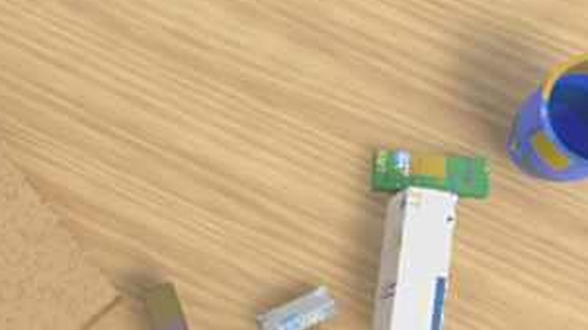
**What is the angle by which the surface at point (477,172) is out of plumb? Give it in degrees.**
90

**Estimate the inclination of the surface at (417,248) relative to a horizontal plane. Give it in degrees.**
0

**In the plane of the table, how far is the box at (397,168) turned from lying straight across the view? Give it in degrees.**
3

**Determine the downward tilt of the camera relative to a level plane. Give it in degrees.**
78

